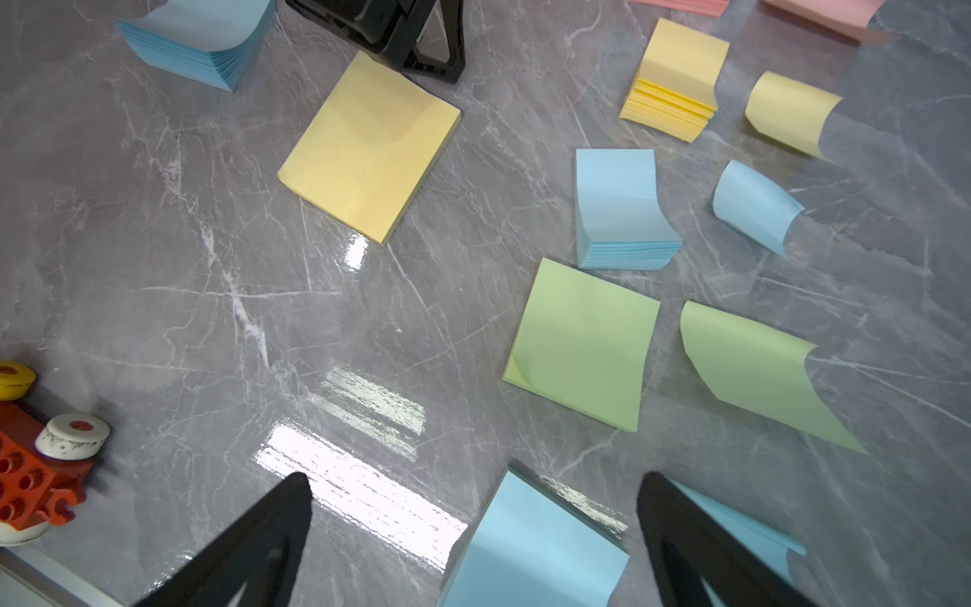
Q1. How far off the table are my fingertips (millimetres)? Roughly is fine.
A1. 117 mm

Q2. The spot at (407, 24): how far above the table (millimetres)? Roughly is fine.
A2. 82 mm

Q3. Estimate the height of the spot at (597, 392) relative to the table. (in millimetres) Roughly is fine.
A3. 18 mm

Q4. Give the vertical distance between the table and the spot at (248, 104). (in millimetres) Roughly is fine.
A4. 0 mm

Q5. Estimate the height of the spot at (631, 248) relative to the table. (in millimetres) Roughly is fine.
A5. 27 mm

